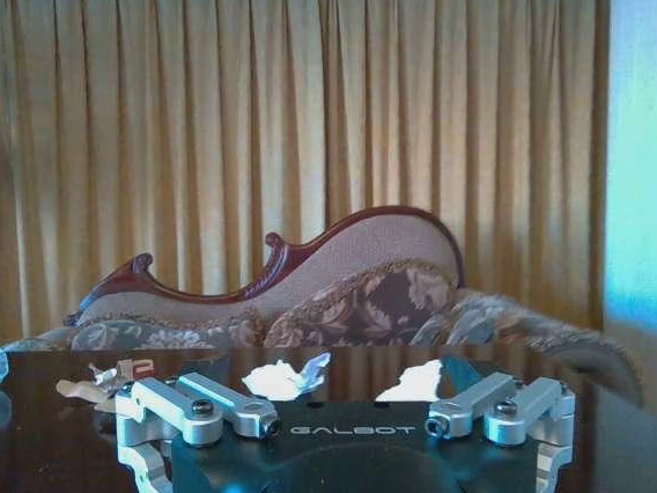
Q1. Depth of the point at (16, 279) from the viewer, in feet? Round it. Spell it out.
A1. Eight feet

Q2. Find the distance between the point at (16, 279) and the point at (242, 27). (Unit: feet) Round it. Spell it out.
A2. Six feet

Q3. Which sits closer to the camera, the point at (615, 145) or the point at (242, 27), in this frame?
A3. The point at (615, 145)

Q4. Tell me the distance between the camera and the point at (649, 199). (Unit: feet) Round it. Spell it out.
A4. Six feet

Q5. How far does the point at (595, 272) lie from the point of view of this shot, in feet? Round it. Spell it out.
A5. Eight feet

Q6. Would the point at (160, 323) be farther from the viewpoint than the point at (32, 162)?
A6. No

